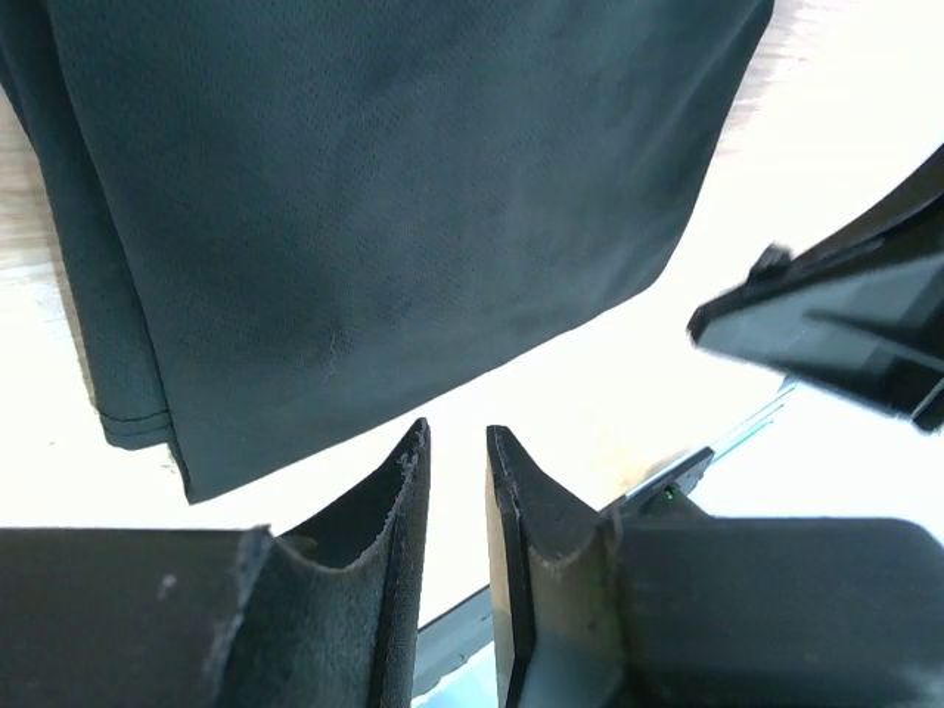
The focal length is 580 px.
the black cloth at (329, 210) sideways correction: left 0.035 m
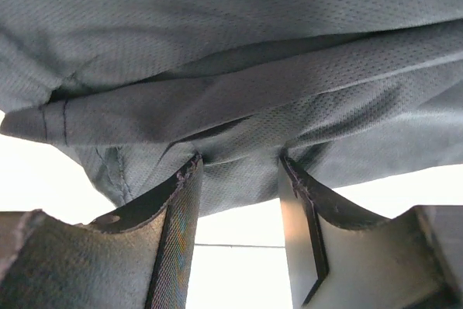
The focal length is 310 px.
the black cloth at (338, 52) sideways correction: right 0.034 m
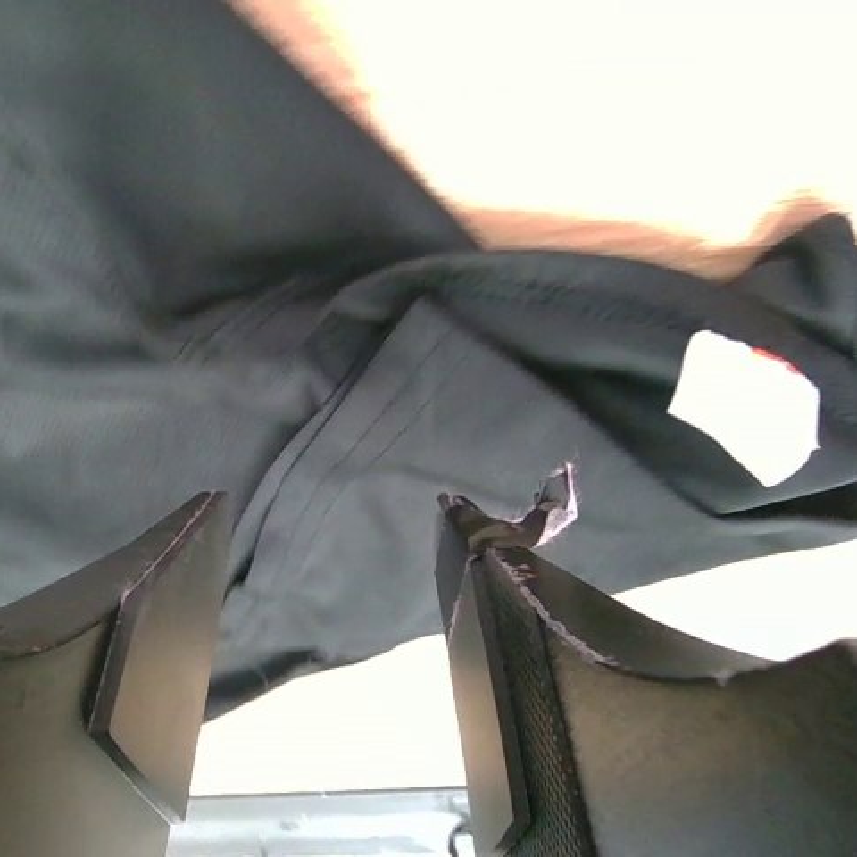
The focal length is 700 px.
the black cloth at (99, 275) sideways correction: left 0.051 m
